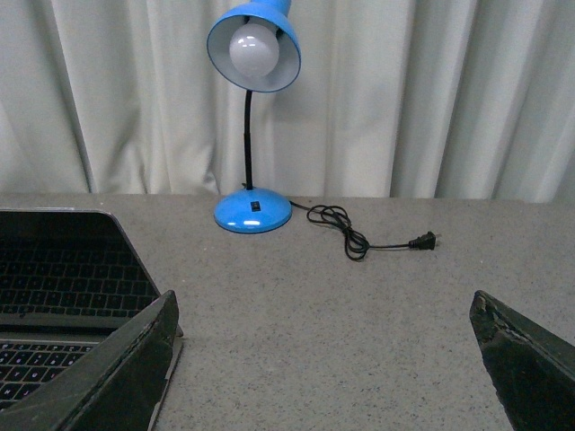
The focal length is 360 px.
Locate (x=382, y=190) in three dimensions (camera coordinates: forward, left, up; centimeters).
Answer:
(68.7, -18.1, 5.6)

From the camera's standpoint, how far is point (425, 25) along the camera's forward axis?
1.856 ft

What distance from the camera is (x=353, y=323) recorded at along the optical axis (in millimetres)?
416

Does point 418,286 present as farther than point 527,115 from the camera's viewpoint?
No

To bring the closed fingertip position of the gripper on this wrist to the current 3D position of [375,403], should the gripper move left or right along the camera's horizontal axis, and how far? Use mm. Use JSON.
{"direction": "right", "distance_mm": 74}

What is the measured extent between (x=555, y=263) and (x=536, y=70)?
32.8 cm

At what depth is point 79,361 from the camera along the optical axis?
0.231 ft

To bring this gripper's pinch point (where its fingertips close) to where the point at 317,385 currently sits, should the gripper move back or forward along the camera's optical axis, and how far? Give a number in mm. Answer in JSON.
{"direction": "forward", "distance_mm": 248}

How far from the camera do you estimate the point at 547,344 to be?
0.252 ft

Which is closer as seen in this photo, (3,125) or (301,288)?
(301,288)

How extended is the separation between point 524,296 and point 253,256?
0.365m

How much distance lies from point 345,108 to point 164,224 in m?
0.373

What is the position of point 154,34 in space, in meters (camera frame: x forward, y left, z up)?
(0.541, 0.203, 0.283)

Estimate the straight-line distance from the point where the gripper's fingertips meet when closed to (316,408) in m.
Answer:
0.275

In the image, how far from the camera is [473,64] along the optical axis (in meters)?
0.600

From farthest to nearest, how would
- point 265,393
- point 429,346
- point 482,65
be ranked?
point 482,65 > point 429,346 > point 265,393

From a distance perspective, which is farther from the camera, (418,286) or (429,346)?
(418,286)

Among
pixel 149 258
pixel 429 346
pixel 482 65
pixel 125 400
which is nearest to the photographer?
pixel 125 400

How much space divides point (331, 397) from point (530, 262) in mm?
374

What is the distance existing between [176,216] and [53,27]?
0.368 meters

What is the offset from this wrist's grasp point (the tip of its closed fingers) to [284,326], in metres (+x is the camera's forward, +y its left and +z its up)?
(0.314, 0.012, -0.101)

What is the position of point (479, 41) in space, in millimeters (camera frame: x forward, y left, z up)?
(582, -315, 293)

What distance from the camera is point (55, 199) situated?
696 mm

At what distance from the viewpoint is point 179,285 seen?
0.479 meters

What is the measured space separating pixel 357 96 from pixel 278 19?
0.855 feet

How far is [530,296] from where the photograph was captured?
45.5cm

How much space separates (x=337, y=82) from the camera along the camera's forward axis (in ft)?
1.995
